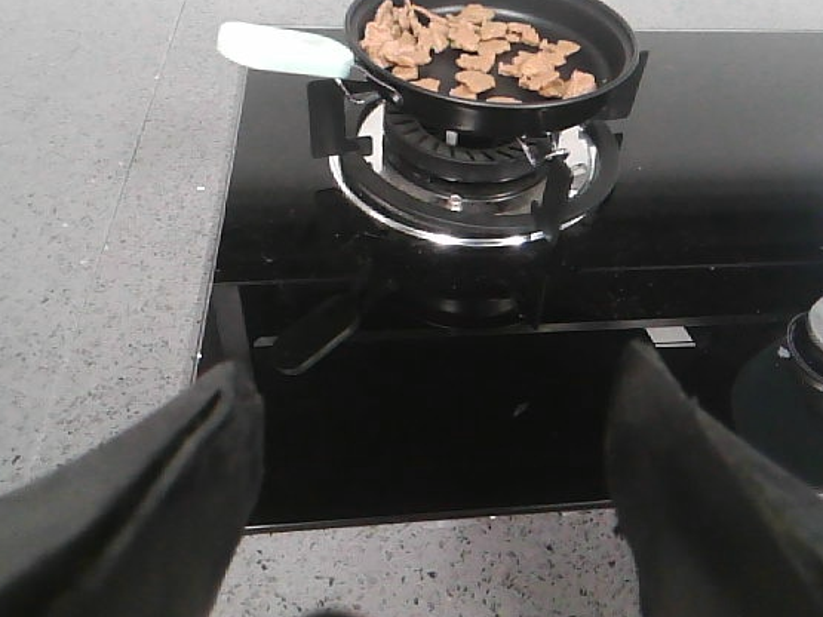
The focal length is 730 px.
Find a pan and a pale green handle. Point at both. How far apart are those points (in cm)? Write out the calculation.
Pan: pixel (561, 11), depth ≈ 45.9 cm
Pale green handle: pixel (267, 48), depth ≈ 32.0 cm
Gap across the image ≈ 16.2 cm
Depth gap = 45.9 − 32.0 = 13.9 cm
Distance = √(gap across the image² + depth gap²) = √(16.2² + 13.9²) = 21.3 cm
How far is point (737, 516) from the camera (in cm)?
8.1
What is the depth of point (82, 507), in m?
0.070
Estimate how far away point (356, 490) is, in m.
0.300
